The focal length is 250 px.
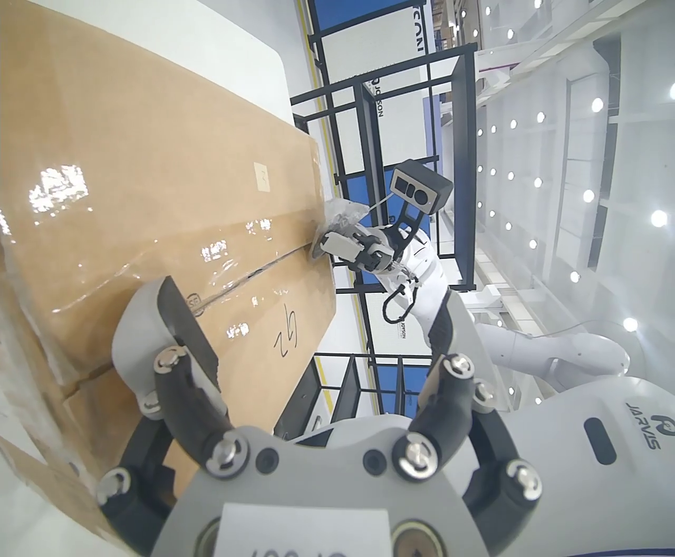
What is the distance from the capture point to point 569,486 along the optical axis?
0.934ft

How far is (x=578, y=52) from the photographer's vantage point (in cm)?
334.6

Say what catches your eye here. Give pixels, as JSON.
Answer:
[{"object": "glossy band", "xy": [232, 248]}]

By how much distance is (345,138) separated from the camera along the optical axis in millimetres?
2777

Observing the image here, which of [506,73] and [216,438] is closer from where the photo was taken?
[216,438]

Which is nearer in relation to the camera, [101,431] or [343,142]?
[101,431]

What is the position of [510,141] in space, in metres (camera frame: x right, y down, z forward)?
(3.620, -2.728, 4.633)

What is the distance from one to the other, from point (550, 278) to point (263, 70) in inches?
232.80

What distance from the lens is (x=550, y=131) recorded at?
4.057 m

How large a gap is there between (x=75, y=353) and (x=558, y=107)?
6.297 metres

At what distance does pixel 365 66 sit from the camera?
2.376 meters

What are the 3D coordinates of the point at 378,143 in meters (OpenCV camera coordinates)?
(0.257, -0.636, 1.135)

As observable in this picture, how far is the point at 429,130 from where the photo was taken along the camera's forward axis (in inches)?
97.07

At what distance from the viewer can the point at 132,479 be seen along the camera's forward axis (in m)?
0.063

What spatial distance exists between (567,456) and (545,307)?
5421 mm

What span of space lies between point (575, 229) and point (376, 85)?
433.7cm

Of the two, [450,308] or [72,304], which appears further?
[450,308]

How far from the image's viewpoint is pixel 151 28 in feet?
0.830
